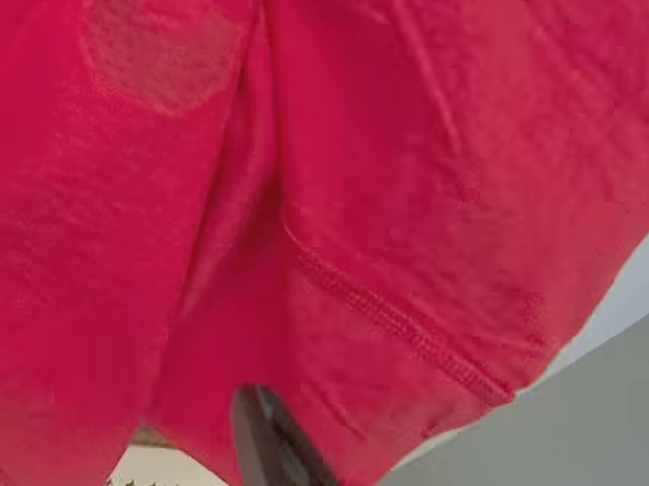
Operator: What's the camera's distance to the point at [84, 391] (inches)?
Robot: Approximately 7 in
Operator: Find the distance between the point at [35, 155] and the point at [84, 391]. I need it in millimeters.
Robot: Approximately 69 mm
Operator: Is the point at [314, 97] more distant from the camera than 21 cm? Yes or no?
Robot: No
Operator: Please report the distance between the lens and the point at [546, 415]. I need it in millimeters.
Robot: Approximately 640 mm
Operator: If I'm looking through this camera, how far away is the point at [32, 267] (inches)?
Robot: Approximately 6 in
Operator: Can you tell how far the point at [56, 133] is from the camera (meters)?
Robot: Approximately 0.14 m
